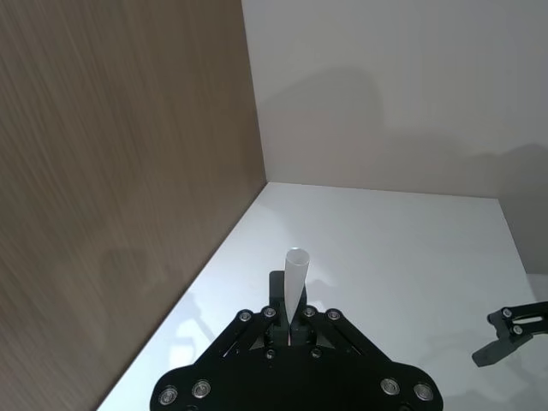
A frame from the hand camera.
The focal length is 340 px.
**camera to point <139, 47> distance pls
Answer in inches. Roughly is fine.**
16 in

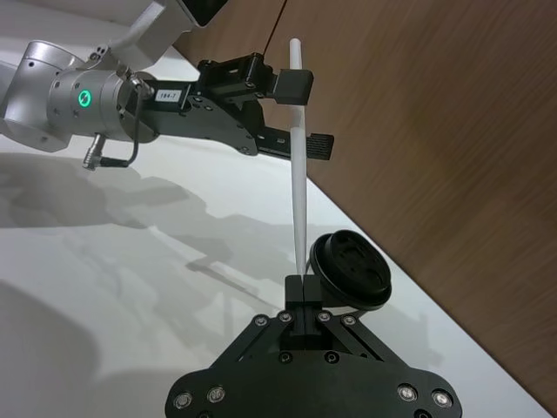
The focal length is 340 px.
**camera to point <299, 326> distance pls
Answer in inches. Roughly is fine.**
6 in

